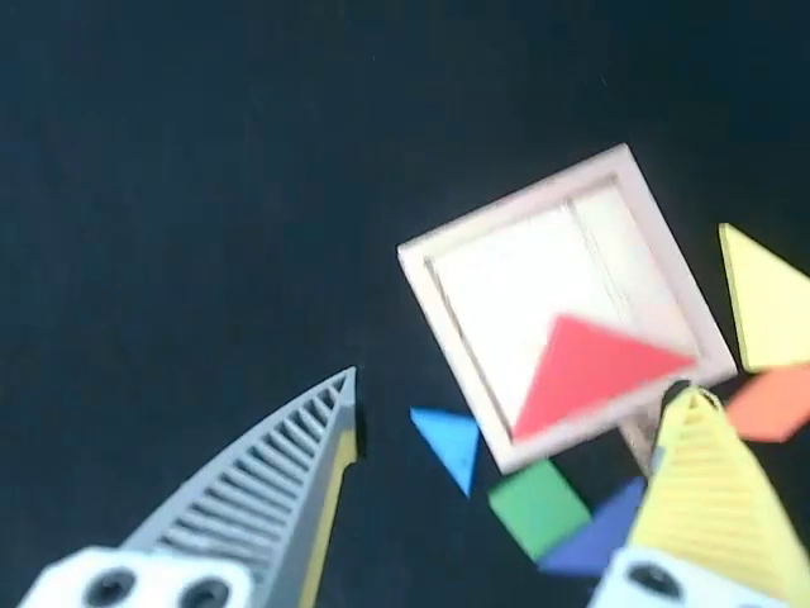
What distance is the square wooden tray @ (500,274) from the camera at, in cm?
28.3 cm
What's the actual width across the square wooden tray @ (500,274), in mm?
121 mm
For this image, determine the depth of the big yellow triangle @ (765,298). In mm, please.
275 mm
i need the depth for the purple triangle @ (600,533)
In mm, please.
276 mm
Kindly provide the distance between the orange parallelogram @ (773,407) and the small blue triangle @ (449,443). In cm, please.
15.5 cm
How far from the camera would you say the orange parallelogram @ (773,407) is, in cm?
27.4 cm
